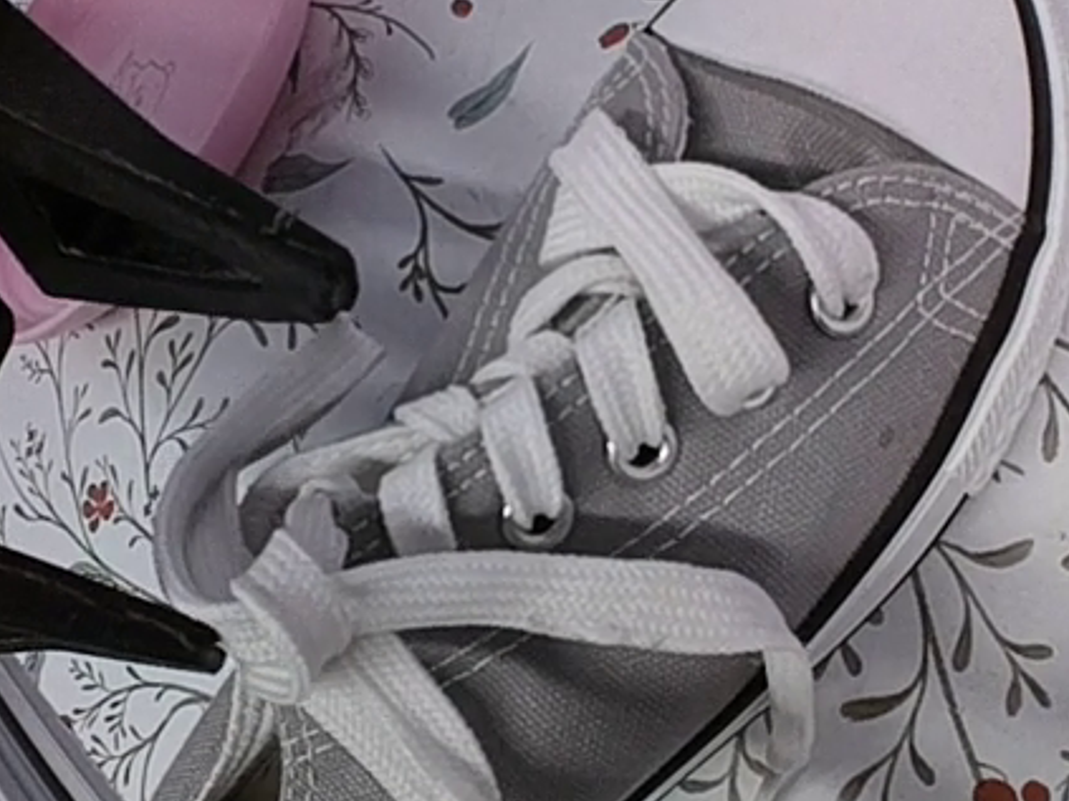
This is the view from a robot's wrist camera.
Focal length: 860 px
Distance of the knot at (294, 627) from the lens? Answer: Close to 9.6 cm.
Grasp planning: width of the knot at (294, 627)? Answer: Looks like 1.5 cm.
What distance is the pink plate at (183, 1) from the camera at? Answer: The pink plate at (183, 1) sits about 27.8 cm away.
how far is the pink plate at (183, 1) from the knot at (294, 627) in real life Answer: My estimate is 26.8 cm.
